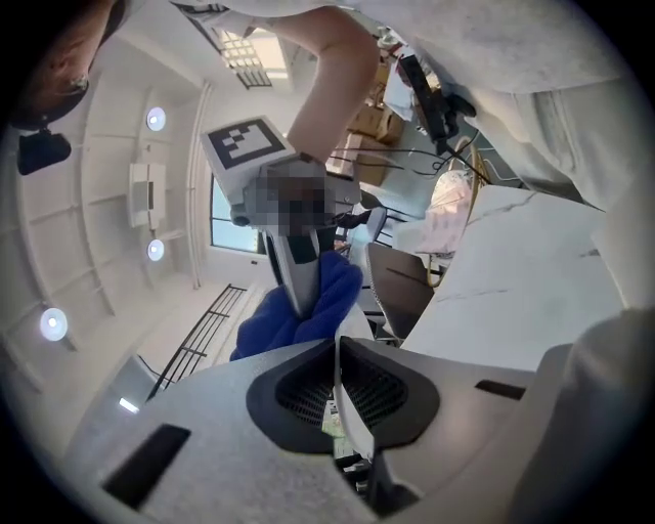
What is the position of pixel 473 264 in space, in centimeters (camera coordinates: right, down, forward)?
(28.0, 0.6, 24.9)

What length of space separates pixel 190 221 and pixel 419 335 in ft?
17.722

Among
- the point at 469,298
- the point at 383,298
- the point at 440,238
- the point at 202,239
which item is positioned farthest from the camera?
the point at 202,239

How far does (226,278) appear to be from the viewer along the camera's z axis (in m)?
4.601

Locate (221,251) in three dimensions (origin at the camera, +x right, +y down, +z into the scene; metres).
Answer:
(-3.517, -0.320, 4.275)

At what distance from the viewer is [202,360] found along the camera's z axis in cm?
234.1

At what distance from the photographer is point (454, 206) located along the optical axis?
554mm

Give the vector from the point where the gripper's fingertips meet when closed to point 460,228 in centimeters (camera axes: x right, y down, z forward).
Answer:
(51.6, -18.9, 42.2)

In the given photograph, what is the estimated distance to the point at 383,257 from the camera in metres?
0.620

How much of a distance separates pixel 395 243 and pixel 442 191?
2.886ft

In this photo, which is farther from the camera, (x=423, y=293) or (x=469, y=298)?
(x=423, y=293)

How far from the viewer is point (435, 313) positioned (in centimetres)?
32.7

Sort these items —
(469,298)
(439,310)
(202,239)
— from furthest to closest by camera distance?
(202,239) → (439,310) → (469,298)

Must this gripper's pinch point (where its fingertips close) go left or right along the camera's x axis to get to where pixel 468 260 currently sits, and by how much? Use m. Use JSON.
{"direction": "right", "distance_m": 0.272}

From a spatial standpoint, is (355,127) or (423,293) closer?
(423,293)

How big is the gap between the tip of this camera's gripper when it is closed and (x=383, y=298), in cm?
41.9

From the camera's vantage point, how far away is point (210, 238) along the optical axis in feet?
13.964

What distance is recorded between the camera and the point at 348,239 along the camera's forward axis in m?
4.337

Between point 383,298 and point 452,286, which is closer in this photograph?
point 452,286

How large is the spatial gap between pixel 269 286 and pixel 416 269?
4.872 meters

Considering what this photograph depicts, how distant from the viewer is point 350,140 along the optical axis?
2250 mm

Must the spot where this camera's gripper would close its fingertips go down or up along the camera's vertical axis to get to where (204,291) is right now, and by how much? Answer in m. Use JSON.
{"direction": "down", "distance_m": 0.921}

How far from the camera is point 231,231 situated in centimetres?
432.7

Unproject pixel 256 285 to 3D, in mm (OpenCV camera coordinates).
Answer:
(-2470, 762, 4661)

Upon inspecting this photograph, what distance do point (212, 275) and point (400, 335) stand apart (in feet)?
19.504

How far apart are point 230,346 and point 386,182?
4444mm

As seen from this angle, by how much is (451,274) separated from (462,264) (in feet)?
0.113
